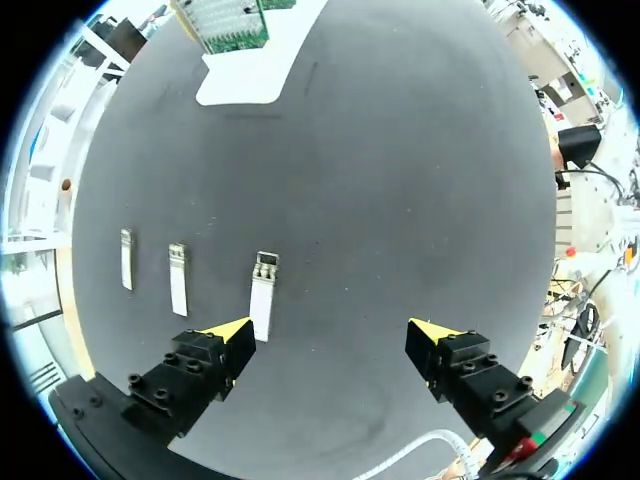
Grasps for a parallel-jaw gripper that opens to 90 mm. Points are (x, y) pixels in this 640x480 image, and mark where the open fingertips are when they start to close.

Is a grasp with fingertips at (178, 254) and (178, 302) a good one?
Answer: No

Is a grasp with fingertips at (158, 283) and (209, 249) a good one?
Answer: Yes

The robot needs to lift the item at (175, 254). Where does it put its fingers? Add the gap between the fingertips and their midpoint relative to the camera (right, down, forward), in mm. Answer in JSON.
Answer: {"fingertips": [[165, 276], [198, 284]], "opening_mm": 36, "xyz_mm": [-117, 28, 134]}

